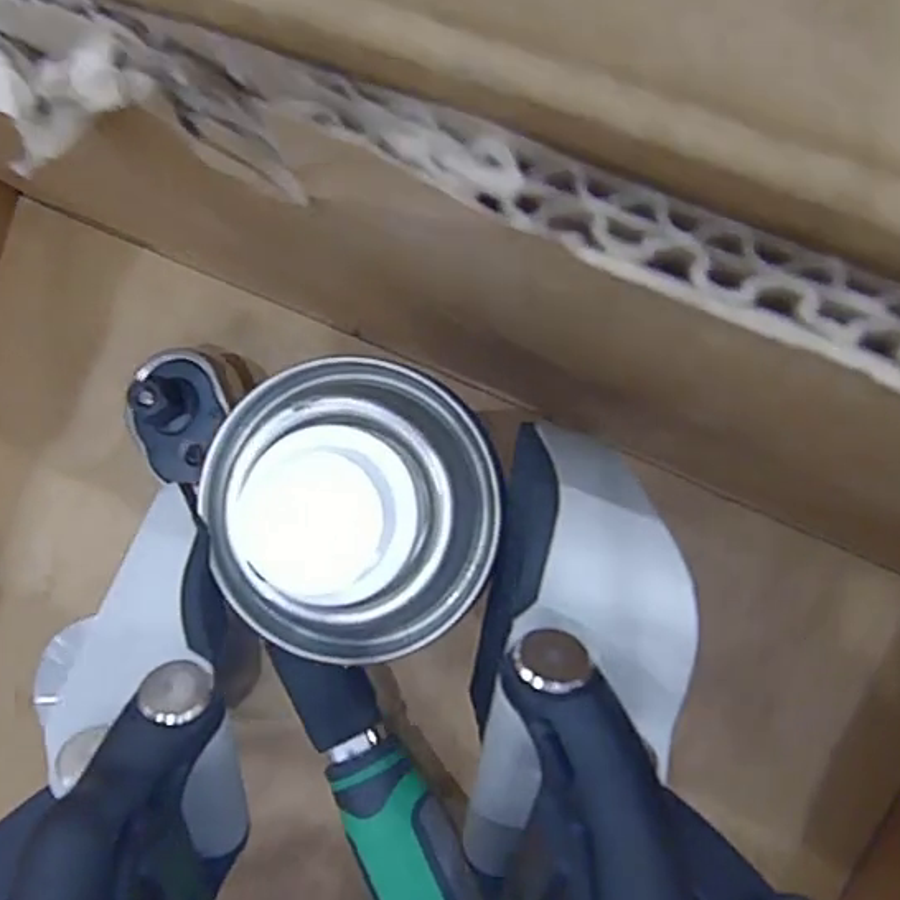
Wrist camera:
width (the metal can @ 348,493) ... 4.1 centimeters.
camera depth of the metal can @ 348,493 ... 10.1 centimeters.
